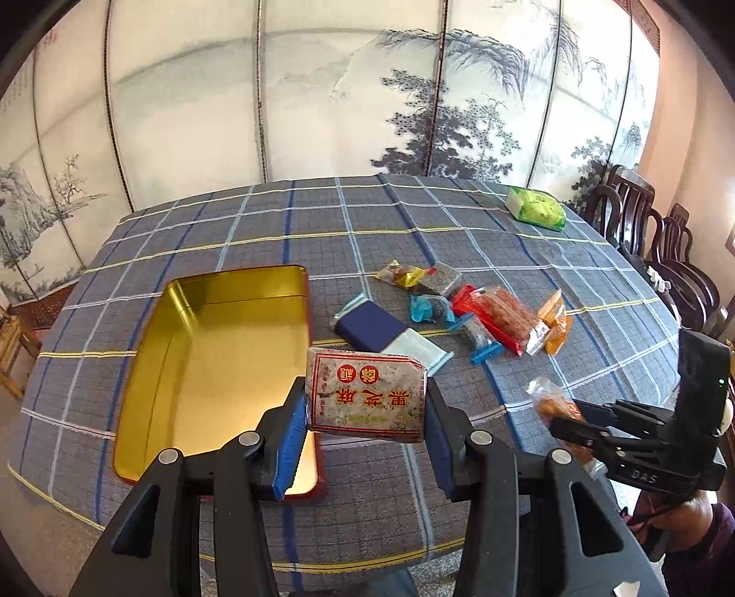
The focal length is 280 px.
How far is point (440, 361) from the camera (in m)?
0.27
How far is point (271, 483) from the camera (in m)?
0.06
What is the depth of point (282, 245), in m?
0.42
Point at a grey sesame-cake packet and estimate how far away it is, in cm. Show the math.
Location: (365, 395)
Edges: (361, 436), (371, 353)
Apparent size = √((371 - 361)² + (436 - 353)²) = 84 px
Actual size ≈ 3.3 cm
Distance = focal length · actual size / apparent size = 280 · 3.3 / 84 = 11.0 cm
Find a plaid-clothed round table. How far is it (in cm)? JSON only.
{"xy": [322, 230], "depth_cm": 45.7}
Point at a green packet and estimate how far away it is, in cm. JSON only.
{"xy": [535, 209], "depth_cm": 51.6}
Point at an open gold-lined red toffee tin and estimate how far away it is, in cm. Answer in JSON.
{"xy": [216, 358], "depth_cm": 27.0}
